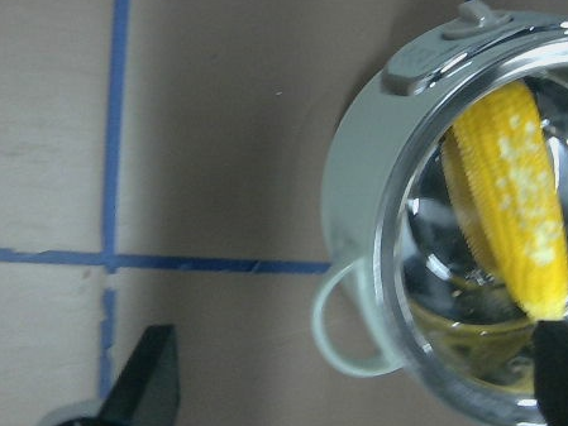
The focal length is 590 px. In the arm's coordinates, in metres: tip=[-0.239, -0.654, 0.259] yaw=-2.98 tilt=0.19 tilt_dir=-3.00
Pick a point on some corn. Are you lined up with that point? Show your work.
Corn: pixel (497, 168)
Where the gripper would land: (254, 165)
Offset right in the picture: about 0.137 m
Offset up in the picture: about 0.008 m
Picture right, in the arm's axes = (cos(yaw), sin(yaw)) = (cos(-2.98), sin(-2.98)) = (-0.987, -0.161)
Picture up, in the arm's axes = (-sin(yaw), cos(yaw)) = (0.161, -0.987)
Move = offset right * picture right + offset up * picture up = 0.137 * (-0.987, -0.161) + 0.008 * (0.161, -0.987) = (-0.134, -0.030) m
New position = tip + move = (-0.239, -0.654) + (-0.134, -0.030) = (-0.373, -0.684) m
Length of the move = sqrt((-0.134)^2 + (-0.030)^2) = 0.137 m
Lined up (within 0.02 m)? 0.137 >= 0.02, so no
